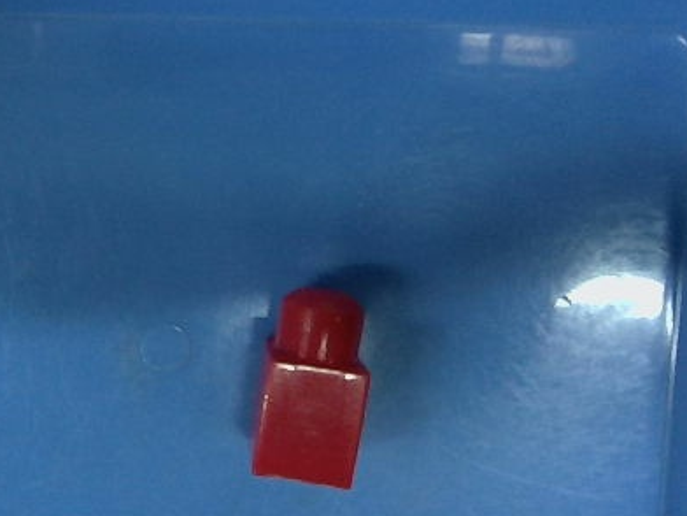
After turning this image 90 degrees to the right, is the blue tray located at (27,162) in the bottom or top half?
Top
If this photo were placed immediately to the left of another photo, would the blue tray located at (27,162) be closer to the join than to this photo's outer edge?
No
